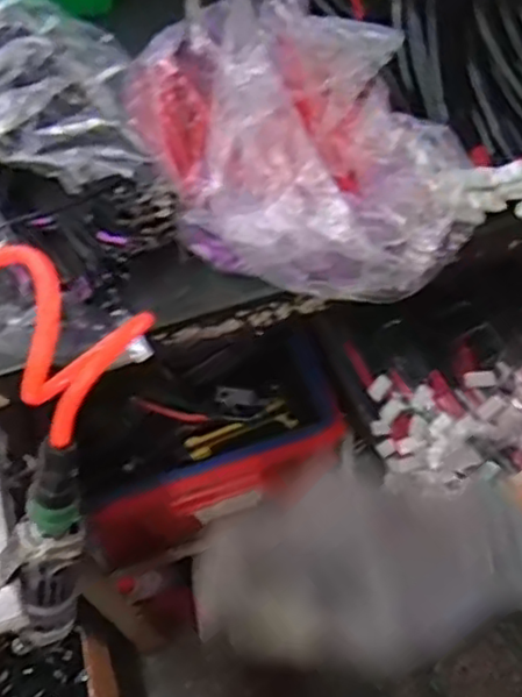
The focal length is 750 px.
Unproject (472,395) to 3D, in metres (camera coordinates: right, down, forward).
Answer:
(0.218, 0.049, 0.750)

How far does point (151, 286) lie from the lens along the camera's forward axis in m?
0.580

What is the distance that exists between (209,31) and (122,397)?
0.412 metres

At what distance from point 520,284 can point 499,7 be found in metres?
0.300

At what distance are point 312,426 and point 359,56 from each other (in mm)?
381

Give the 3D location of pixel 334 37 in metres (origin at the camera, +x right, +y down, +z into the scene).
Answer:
(0.059, -0.237, 0.606)

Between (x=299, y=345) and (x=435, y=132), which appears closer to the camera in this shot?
(x=435, y=132)

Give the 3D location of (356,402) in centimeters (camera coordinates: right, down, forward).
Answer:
(10.3, 5.9, 79.1)

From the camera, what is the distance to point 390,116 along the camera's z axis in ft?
1.857

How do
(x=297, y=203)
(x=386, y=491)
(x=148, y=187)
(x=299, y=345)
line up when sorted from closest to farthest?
(x=386, y=491) < (x=297, y=203) < (x=148, y=187) < (x=299, y=345)

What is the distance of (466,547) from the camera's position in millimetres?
298

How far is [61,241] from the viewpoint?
58.4cm

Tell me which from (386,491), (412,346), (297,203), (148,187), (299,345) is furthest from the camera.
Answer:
(299,345)

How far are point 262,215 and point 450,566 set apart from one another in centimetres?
30.9

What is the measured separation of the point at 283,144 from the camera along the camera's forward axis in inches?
21.84

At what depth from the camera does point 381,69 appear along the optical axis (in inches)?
23.55

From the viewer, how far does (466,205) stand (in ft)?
1.891

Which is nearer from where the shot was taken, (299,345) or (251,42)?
(251,42)

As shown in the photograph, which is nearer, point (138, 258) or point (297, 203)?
point (297, 203)

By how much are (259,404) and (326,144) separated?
0.337m

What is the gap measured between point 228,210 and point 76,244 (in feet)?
0.391

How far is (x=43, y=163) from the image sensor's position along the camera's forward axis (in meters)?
0.562

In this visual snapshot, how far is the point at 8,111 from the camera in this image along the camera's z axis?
0.579 m
